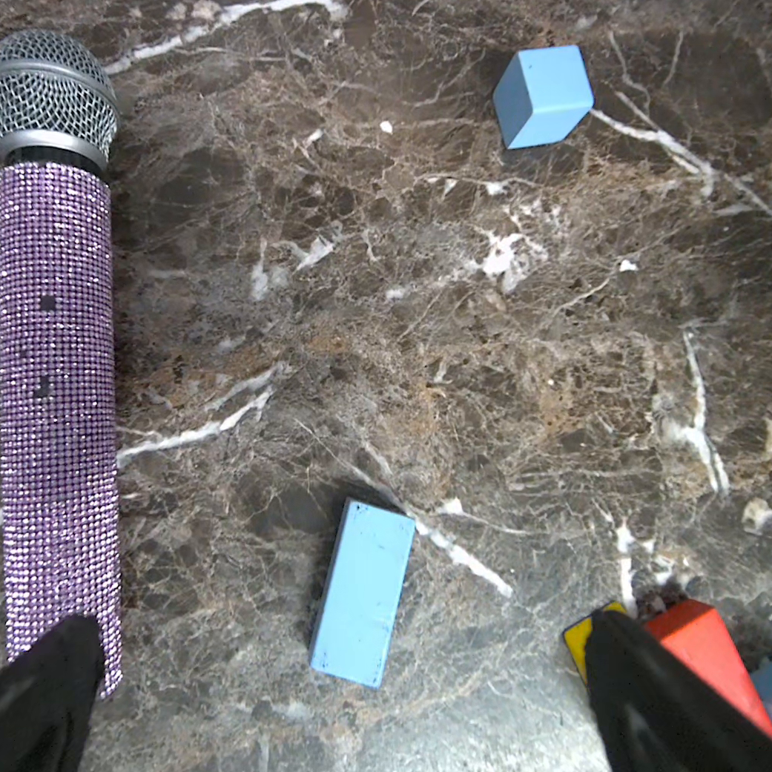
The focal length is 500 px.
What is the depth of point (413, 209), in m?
0.24
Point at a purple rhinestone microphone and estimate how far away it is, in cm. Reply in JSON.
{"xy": [58, 380], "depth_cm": 17.6}
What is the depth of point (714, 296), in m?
0.25
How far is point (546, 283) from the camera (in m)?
0.24
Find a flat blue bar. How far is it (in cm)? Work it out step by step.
Position in the image: (361, 592)
Endpoints: (326, 585), (400, 601)
Size in the image = √((400 − 326)² + (601 − 585)²) = 76 px
True size ≈ 3.0 cm
Distance from the camera = focal length × true size ÷ size in the image = 500 × 3.0 ÷ 76 = 19.7 cm
